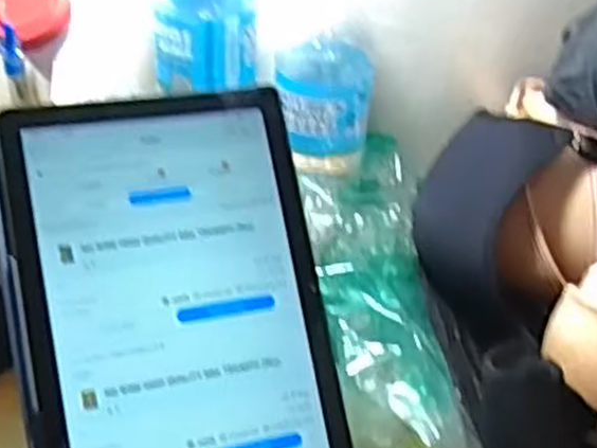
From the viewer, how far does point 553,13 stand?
0.558m

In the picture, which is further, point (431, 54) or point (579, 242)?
point (431, 54)

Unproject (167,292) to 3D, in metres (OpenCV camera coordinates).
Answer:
(-0.069, 0.036, 0.442)

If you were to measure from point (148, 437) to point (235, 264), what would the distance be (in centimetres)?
10.2

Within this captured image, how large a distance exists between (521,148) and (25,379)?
29.9cm

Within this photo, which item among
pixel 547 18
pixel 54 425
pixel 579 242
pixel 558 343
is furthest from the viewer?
pixel 547 18

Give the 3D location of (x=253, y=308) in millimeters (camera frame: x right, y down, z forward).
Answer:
(-24, 46, 453)

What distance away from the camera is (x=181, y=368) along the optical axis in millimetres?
435

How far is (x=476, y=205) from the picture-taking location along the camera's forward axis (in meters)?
0.482

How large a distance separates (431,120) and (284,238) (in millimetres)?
186

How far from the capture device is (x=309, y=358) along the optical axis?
1.486ft

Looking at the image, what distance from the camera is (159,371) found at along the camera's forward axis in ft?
1.415

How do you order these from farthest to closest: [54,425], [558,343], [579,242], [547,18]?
[547,18], [579,242], [558,343], [54,425]

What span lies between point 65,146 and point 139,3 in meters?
0.116

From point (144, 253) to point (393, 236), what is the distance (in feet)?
0.540

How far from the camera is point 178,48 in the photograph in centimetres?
47.5

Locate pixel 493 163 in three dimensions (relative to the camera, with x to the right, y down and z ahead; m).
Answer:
(0.113, -0.035, 0.490)

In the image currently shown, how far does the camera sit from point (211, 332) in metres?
0.444

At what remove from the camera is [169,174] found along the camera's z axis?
457mm

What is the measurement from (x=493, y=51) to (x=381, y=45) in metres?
0.078

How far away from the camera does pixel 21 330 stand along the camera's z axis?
41.9cm

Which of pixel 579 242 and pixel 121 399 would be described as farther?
pixel 579 242
